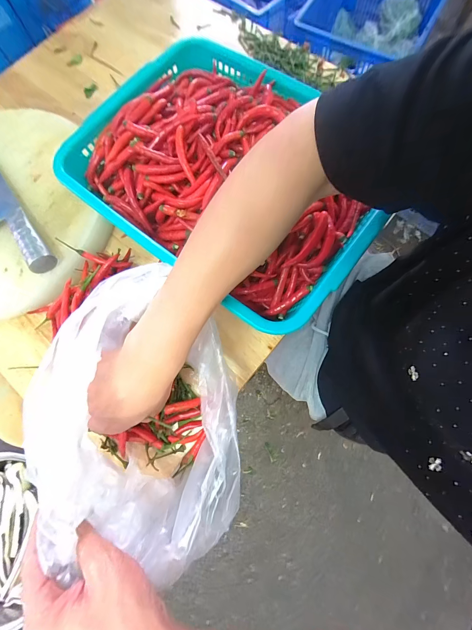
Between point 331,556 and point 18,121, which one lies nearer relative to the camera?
point 18,121

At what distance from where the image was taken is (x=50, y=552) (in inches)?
8.66

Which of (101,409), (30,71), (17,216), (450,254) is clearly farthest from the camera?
(30,71)

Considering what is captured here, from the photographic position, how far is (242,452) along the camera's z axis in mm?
1050

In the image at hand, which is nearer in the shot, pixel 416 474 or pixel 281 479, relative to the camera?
pixel 416 474

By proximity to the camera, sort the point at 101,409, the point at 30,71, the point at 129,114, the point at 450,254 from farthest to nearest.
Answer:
1. the point at 30,71
2. the point at 129,114
3. the point at 101,409
4. the point at 450,254

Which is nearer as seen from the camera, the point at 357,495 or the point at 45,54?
the point at 45,54

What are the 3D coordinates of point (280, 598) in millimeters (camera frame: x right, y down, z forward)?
(146, 939, 924)

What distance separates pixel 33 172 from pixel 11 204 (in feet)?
0.23

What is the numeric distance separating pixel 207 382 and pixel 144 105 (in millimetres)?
377

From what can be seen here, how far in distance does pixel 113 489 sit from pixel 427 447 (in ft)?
1.12

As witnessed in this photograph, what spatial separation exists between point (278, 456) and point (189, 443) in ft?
2.59

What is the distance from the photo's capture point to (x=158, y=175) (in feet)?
1.14

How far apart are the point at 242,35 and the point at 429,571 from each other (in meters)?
1.61

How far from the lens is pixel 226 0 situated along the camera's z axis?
1.25 metres

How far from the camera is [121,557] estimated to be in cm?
22.2

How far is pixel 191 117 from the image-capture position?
13.05 inches

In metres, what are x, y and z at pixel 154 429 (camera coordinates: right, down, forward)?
(-0.103, 0.146, 0.356)

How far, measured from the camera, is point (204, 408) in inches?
10.72

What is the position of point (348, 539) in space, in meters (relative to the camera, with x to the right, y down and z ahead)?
(0.404, 0.807, 1.004)

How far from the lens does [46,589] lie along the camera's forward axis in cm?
20.7

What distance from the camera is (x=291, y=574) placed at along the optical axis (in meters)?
0.94

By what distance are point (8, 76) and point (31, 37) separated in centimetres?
72.1
